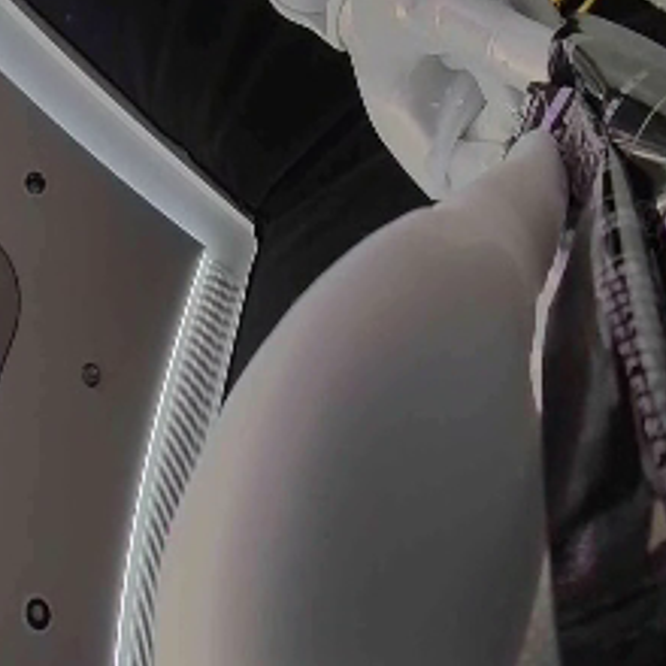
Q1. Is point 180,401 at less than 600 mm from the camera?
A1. no

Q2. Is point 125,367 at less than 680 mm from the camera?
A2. no

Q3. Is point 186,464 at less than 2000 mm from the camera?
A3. yes

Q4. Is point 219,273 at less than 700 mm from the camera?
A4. no

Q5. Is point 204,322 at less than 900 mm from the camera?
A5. no

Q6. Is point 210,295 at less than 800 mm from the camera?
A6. no

